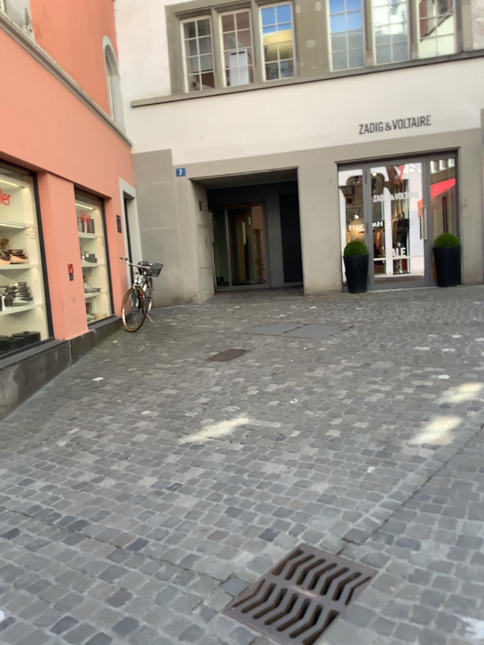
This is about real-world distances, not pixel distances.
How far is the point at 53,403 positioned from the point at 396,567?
3.52 m

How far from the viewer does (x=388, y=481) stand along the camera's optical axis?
283 centimetres

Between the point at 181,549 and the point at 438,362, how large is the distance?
10.7 feet

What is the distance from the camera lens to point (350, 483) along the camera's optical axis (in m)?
2.85

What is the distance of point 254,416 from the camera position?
402 cm

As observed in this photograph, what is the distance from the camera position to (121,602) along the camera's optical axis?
2086mm

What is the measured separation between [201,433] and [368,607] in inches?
78.9

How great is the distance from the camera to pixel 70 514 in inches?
111

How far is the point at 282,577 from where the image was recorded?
2.18m

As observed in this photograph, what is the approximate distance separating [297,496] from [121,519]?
914mm

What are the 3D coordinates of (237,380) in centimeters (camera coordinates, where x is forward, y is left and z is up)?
(494, 6, -55)

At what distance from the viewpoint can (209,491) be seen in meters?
2.94

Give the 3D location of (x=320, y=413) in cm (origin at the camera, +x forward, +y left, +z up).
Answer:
(393, -57, -68)

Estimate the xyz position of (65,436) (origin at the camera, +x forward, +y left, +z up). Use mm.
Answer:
(3992, 1325, -861)

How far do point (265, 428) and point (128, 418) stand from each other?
1.17 meters

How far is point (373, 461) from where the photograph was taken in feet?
10.1

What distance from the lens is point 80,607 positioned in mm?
2080
